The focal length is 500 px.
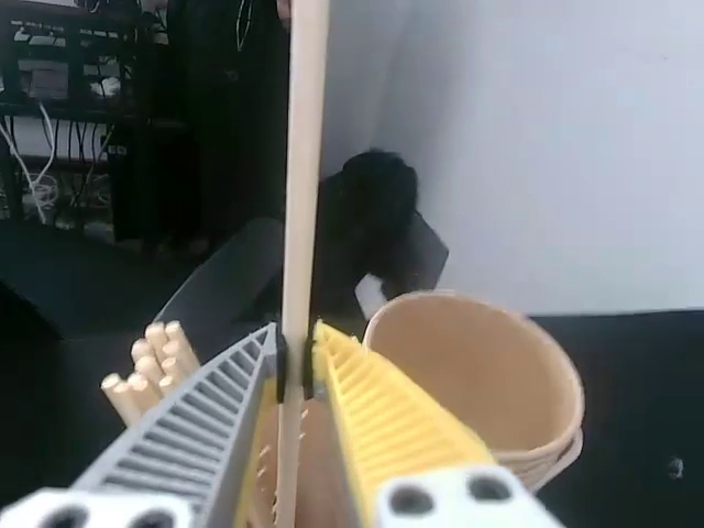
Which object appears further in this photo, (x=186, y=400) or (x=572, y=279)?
(x=572, y=279)

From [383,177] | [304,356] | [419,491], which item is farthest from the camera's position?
[383,177]

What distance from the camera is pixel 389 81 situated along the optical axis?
3.821 ft

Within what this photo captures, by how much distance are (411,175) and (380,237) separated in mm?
159

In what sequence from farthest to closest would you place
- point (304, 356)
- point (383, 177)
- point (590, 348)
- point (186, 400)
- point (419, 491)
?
point (383, 177) > point (590, 348) > point (304, 356) > point (186, 400) > point (419, 491)

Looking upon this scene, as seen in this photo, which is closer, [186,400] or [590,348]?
[186,400]

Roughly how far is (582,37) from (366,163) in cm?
57.6

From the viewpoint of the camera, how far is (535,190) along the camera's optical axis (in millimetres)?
810

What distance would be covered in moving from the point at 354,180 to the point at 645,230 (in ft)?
2.229

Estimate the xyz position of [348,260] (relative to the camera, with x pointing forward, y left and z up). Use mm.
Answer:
(1182, -20, -6)

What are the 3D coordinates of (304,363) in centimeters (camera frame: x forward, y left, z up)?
(13.1, 0.9, -2.8)

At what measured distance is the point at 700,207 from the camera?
585 mm

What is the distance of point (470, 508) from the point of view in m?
0.071

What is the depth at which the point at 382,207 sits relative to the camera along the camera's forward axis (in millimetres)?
1135

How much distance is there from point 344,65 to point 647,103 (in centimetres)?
85.1

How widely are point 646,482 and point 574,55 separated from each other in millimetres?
581

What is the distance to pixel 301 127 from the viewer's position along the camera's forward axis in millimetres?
109

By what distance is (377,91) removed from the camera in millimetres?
1213

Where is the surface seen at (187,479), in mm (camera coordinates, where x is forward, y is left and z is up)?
(79, 24, -35)

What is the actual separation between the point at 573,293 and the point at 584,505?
18.42 inches

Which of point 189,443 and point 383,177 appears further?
point 383,177

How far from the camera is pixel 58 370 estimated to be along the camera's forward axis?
0.360m

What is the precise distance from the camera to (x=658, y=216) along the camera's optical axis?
2.071 feet
